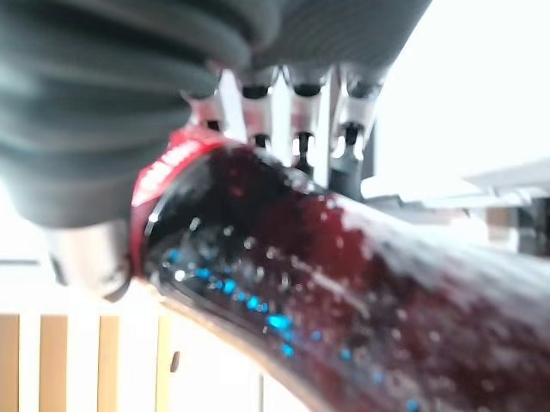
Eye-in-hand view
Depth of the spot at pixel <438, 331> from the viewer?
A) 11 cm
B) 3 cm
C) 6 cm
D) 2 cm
C

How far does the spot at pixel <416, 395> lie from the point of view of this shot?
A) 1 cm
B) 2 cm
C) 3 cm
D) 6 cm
D

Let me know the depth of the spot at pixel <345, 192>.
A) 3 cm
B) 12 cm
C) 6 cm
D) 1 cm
B

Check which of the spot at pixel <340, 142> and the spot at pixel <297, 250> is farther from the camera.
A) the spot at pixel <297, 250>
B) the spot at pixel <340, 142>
B

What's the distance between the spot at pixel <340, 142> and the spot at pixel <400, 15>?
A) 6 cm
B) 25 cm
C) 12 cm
A

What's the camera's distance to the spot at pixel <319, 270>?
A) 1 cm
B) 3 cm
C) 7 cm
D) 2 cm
C

